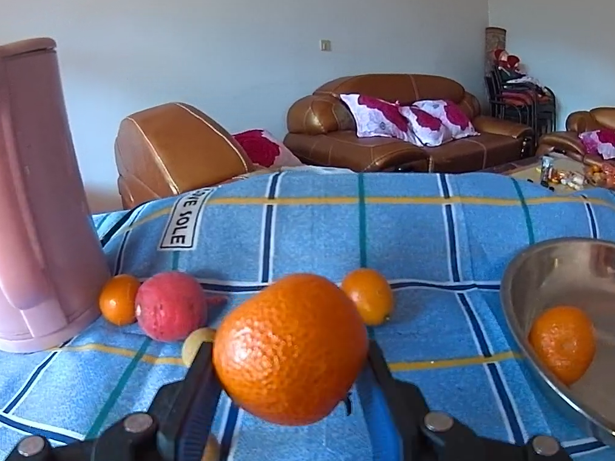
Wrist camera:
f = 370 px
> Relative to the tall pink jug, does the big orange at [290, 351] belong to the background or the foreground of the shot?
the foreground
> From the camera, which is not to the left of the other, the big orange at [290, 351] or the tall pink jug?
the big orange
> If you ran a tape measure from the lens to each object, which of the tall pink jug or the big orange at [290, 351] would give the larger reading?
the tall pink jug
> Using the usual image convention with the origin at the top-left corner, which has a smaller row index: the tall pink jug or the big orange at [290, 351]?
the tall pink jug
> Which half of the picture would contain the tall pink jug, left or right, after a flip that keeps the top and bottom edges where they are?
right
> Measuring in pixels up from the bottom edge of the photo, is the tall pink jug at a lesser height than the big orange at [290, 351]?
no
